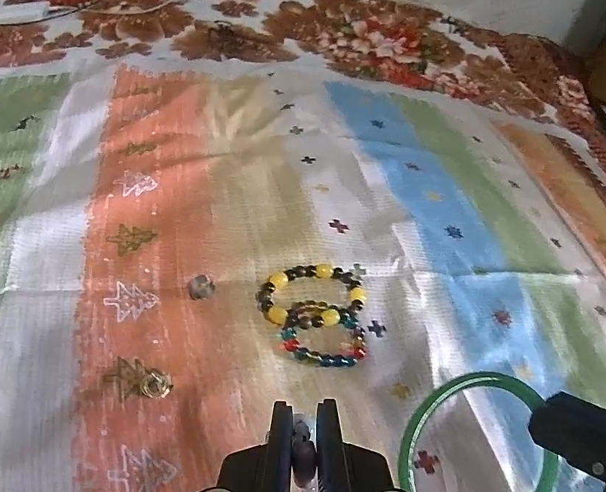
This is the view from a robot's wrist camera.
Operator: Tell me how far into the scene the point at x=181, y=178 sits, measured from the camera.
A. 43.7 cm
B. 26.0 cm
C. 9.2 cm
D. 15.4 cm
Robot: A.
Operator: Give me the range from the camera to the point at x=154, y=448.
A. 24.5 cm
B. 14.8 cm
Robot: A.
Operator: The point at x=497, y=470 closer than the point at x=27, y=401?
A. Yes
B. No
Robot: B.
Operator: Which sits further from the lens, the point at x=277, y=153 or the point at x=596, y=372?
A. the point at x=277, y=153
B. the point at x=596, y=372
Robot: A.
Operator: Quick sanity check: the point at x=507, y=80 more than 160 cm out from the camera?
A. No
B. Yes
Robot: A.
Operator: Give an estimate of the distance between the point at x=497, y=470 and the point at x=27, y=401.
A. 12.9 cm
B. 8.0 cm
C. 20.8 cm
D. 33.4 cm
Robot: D.
